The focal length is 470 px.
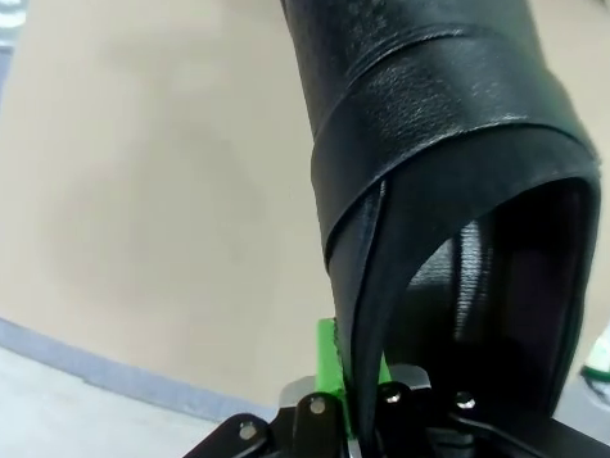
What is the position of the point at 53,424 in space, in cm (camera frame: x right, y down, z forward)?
(-92.2, 72.8, 144.7)

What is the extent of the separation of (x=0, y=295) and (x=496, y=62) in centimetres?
37.9

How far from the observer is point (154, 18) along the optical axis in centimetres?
27.0

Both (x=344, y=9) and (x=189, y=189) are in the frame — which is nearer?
(x=344, y=9)

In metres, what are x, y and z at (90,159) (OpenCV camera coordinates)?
(-0.147, -0.048, 0.296)

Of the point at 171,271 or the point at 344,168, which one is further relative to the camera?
the point at 171,271

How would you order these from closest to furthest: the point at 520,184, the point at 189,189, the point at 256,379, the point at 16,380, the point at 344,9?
the point at 520,184 < the point at 344,9 < the point at 189,189 < the point at 256,379 < the point at 16,380

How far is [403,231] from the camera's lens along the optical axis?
88mm

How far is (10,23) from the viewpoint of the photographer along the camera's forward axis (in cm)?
94.4

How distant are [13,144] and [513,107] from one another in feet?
1.043

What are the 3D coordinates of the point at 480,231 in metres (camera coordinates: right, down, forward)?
(0.055, 0.001, 0.138)

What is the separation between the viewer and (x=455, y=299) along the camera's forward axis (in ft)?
0.494

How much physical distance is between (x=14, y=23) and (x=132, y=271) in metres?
1.031

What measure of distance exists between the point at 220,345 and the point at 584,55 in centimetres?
38.7

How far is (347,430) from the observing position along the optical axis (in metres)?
0.106

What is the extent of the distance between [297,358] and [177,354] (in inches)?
3.88

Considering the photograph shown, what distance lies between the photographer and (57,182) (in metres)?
0.297

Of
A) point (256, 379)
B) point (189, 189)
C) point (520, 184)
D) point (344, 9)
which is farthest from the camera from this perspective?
point (256, 379)

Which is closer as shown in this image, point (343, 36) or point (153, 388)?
point (343, 36)

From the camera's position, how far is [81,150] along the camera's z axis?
11.51 inches

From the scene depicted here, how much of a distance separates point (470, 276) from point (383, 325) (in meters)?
0.062

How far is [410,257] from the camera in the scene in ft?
0.291

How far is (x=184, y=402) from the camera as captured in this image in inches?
58.84
